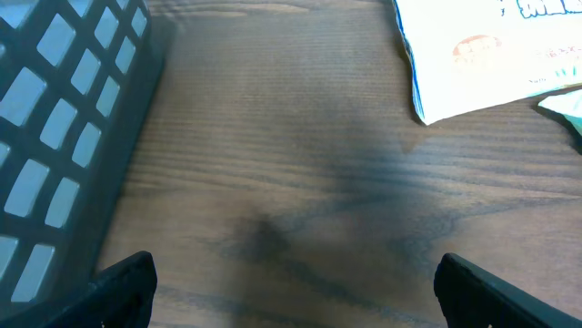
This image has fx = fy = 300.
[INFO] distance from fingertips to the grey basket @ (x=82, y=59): 16.2 centimeters.
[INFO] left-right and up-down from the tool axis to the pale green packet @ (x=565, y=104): Right by 17.3 centimeters, then up by 2.5 centimeters.
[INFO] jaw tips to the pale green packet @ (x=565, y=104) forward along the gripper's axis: 11.3 centimeters.
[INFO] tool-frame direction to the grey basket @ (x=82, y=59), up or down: Up.
